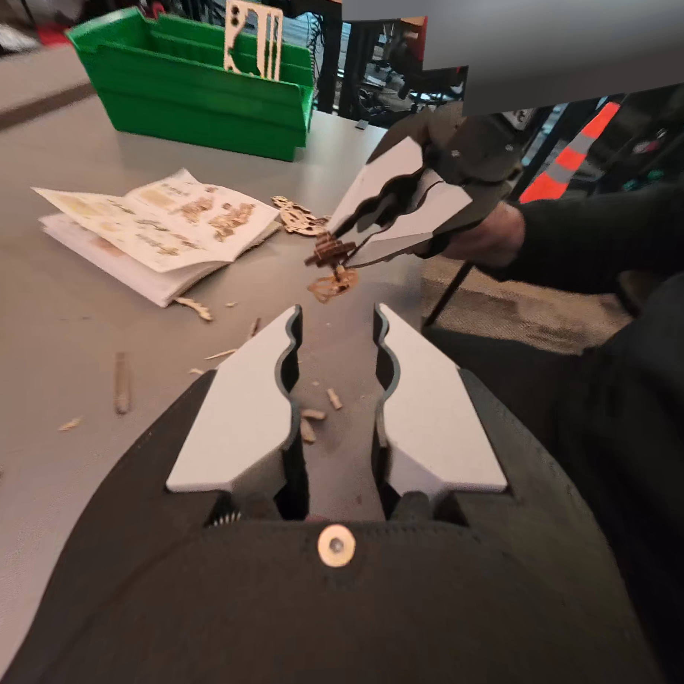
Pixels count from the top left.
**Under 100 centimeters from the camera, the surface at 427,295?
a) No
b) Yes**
a)

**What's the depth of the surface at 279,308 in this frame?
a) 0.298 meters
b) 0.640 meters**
a)

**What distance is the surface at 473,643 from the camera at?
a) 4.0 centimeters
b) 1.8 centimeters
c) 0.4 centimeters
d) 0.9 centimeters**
a)

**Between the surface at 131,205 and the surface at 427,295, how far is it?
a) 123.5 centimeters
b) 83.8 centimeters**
a)

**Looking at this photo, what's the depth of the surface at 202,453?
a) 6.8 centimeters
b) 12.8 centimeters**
a)

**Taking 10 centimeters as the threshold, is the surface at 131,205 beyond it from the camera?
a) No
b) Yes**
b)

